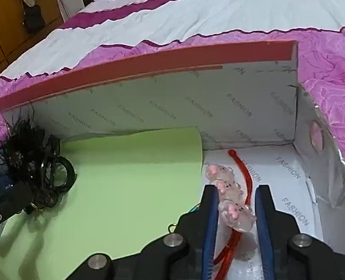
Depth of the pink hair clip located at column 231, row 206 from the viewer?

4.5 inches

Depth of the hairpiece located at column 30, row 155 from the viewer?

7.4 inches

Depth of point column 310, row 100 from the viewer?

4.7 inches

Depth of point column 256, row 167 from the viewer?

6.4 inches

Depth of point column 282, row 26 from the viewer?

12.5 inches

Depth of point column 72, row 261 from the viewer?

6.2 inches

